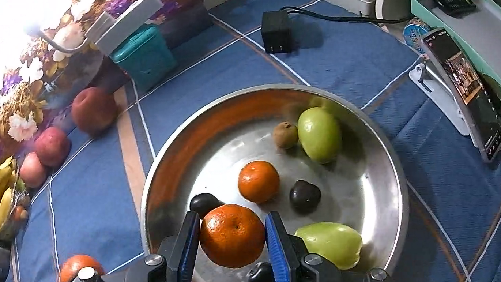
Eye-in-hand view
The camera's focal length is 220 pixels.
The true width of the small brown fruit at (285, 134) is 2.5 centimeters.
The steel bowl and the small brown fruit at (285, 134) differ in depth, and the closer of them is the small brown fruit.
